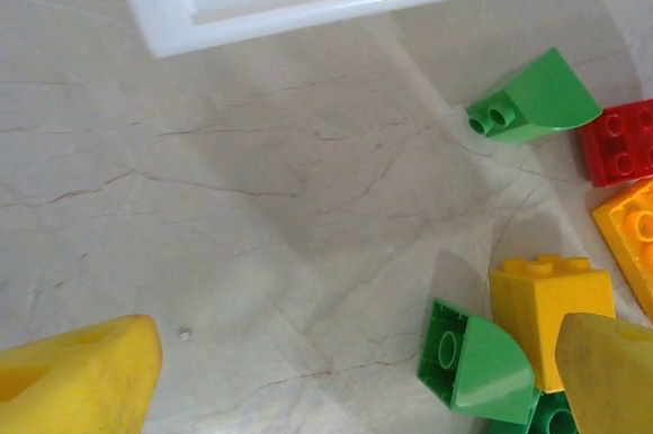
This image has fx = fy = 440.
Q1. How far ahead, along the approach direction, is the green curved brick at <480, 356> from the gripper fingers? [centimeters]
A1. 3.6

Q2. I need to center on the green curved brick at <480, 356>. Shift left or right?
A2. right

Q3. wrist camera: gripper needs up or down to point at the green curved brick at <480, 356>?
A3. down

